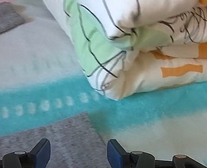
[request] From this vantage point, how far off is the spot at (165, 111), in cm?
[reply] approximately 25.5 cm
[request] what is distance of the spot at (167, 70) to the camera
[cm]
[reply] approximately 24.9 cm
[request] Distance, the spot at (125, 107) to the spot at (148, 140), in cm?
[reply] approximately 5.0 cm
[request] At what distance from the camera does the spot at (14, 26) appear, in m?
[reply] approximately 0.293 m
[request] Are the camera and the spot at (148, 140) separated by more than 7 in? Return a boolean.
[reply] true
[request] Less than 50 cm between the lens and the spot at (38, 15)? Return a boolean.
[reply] true
